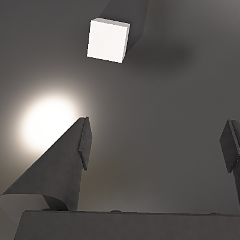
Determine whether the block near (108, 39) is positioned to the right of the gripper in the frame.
no
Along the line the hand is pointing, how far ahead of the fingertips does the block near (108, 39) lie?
9.9 centimeters
